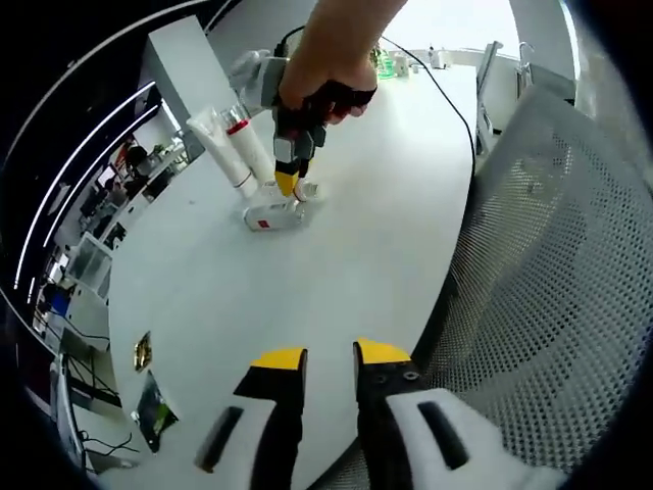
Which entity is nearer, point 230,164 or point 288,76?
point 288,76

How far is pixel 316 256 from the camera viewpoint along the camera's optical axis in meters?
0.24

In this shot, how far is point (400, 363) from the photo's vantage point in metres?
0.08

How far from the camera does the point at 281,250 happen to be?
261 mm

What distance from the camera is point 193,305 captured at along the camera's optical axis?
25.1 centimetres

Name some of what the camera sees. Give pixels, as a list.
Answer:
- mesh chair (551,286)

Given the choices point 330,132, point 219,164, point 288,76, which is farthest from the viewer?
point 330,132

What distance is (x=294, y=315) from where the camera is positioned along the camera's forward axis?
7.84 inches

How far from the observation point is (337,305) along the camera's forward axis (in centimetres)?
19.3

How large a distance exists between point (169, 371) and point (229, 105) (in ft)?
10.16

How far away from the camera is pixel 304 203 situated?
11.97 inches

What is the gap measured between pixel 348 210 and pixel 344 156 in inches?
5.82

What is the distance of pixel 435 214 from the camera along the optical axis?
22.1cm

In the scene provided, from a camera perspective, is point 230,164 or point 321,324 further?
point 230,164

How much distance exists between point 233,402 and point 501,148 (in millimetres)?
330

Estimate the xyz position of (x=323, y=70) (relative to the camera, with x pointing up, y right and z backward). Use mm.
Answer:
(150, -5, -141)

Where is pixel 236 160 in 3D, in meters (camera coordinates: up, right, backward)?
(0.146, -0.163, -0.328)

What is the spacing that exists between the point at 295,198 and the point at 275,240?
64 millimetres
